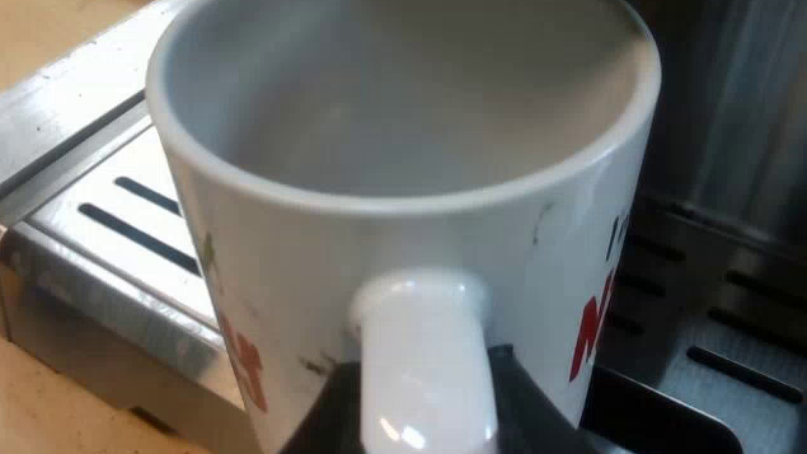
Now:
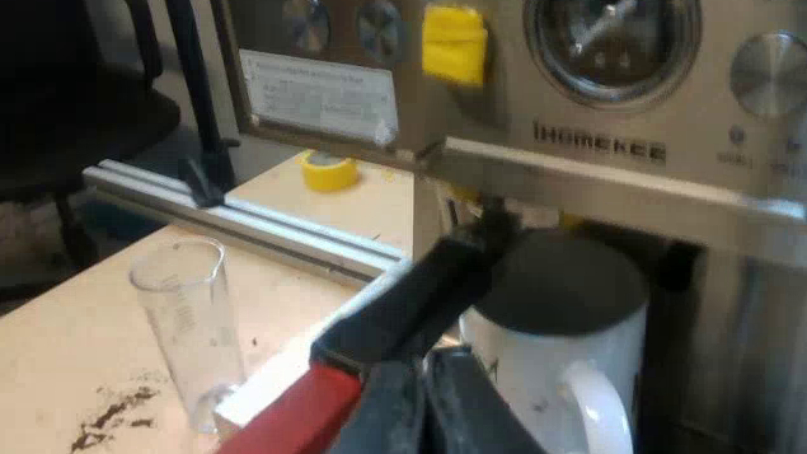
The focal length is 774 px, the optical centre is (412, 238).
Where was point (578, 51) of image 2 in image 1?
out of view
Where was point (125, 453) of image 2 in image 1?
out of view
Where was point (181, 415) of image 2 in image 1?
out of view
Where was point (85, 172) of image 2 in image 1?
out of view
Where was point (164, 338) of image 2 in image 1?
out of view
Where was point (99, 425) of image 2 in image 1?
out of view
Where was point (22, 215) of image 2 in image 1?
out of view
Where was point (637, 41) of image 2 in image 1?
out of view
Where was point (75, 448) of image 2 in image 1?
out of view
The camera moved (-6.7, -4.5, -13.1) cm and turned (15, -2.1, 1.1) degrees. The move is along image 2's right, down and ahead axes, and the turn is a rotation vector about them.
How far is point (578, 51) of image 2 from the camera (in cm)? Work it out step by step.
Same point in image 1: out of view, so can't triangulate
Depth ≈ 21.2 cm
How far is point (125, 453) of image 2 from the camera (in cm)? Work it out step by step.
Same point in image 1: out of view, so can't triangulate
Depth ≈ 48.2 cm
